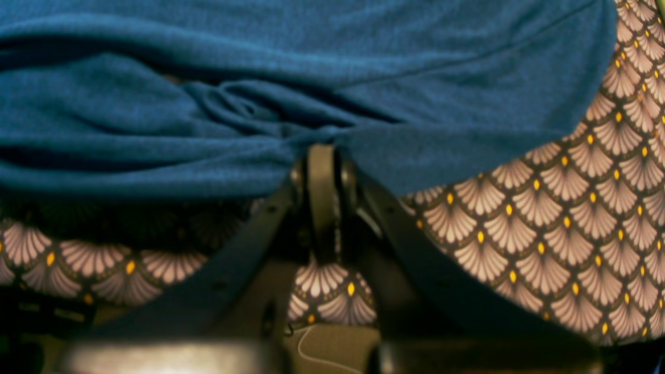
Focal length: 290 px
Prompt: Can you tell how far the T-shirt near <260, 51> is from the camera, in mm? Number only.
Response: 158

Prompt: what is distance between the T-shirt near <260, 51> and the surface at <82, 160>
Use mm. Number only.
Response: 106

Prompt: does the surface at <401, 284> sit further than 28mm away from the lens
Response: Yes

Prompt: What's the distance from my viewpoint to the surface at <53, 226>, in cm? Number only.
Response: 14.5

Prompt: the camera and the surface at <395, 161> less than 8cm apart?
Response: No

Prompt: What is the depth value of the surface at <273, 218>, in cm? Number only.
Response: 8.1

